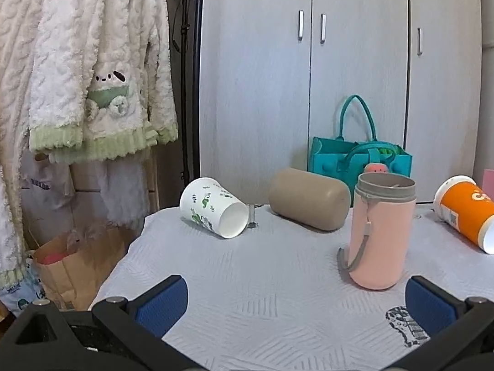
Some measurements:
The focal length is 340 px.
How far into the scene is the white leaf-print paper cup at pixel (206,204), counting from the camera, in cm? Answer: Somewhere near 44.0 cm.
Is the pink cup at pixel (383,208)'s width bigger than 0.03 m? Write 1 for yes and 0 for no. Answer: 1
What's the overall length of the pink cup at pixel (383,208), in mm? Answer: I'd put the pink cup at pixel (383,208) at 119 mm.
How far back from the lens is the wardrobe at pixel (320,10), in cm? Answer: Around 96.6 cm.
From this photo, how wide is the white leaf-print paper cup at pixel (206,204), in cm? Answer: Around 5.8 cm across.
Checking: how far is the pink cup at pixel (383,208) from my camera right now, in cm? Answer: Roughly 30.3 cm.
